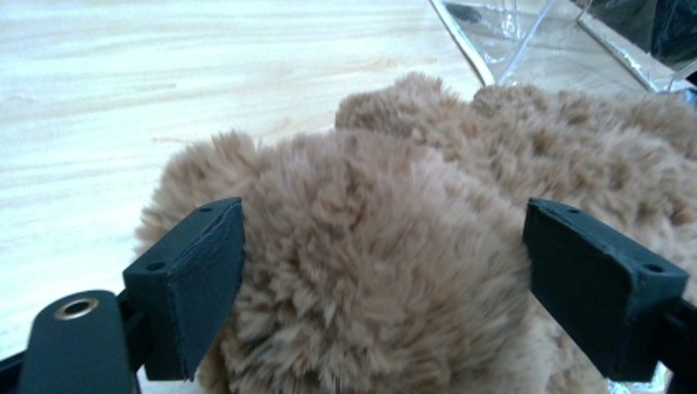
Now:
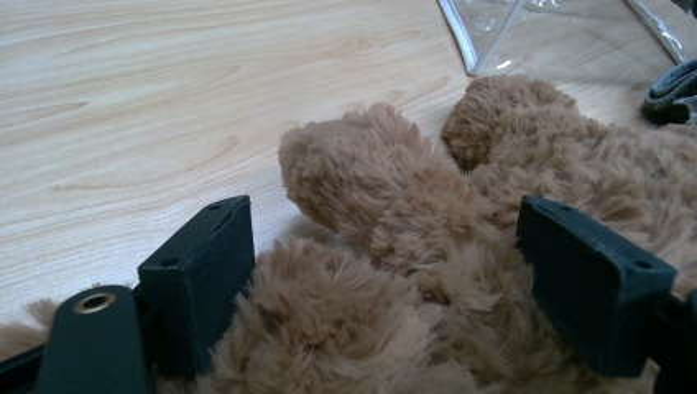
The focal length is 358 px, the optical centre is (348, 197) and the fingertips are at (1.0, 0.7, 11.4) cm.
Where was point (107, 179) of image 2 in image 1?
[192, 137]
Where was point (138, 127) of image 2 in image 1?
[216, 104]
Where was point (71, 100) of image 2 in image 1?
[166, 82]
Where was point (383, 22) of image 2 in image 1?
[407, 50]
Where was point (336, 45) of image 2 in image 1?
[369, 62]
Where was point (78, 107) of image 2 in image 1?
[171, 87]
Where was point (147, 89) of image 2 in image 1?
[223, 79]
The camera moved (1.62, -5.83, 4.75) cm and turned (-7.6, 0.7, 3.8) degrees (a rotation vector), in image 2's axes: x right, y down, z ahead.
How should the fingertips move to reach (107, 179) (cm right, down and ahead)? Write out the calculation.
In image 1: (192, 137)
Lens distortion: small
Without the rotation = (192, 137) rotated by (7.6, -0.7, -3.8) degrees = (177, 97)
Shift in y = 97 − 179 = -82 px
Pixels from centre = 97 − 197 = -100 px
Depth = (focal length × move down − pixels from centre × move ahead) ÷ shift = (358 × (-5.83) − (-100) × 4.75) ÷ (-82) = (-2087.14 − (-475)) ÷ (-82) = -1612.14 ÷ (-82) = 19.7 cm
Right of the camera ≈ -13.4 cm
Down from the camera ≈ -1.0 cm
From the fingertips = (right, down, depth) − fingertips = (-13.4, -1.0, 19.7) − (1.0, 0.7, 11.4) = (-14.4, -1.7, 8.3) cm
Is that point where the fingertips would close? no
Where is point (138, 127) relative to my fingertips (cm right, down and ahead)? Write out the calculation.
In image 1: (216, 104)
Lens distortion: small
Without the rotation = (216, 104) rotated by (7.6, -0.7, -3.8) degrees = (197, 60)
Shift in y = 60 − 127 = -67 px
Pixels from centre = 60 − 197 = -137 px
Depth = (focal length × move down − pixels from centre × move ahead) ÷ shift = (358 × (-5.83) − (-137) × 4.75) ÷ (-67) = (-2087.14 − (-650.75)) ÷ (-67) = -1436.39 ÷ (-67) = 21.4 cm
Right of the camera = (x − centre x) × depth ÷ focal length = (138 − 348) × 21.4 ÷ 358 = -12.6 cm
Down from the camera = (y − centre y) × depth ÷ focal length = (127 − 197) × 21.4 ÷ 358 = -4.2 cm
From the fingertips = (right, down, depth) − fingertips = (-12.6, -4.2, 21.4) − (1.0, 0.7, 11.4) = (-13.6, -4.9, 10.0) cm
Is that point where the fingertips would close? no
